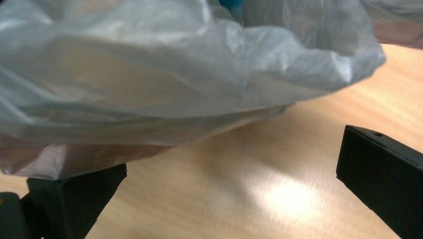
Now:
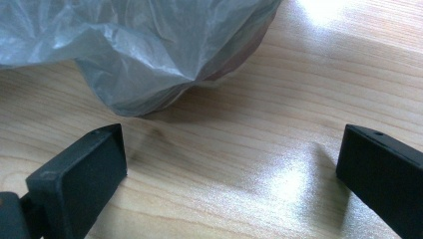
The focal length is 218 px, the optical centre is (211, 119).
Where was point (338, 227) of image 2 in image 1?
out of view
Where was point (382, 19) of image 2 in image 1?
hidden
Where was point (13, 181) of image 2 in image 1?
out of view
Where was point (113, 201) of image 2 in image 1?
out of view
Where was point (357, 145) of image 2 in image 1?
on the gripper
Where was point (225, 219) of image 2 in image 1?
out of view
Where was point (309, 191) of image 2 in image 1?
out of view
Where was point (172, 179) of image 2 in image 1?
out of view
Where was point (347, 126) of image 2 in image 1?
on the gripper
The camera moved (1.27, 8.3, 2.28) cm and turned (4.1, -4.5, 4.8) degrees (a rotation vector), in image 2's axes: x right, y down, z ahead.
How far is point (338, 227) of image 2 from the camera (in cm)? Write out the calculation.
In image 1: out of view, so can't triangulate
Depth by eye ≈ 9.4 cm
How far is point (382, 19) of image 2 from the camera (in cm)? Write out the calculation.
In image 1: hidden, so can't triangulate
Depth by eye ≈ 14.1 cm
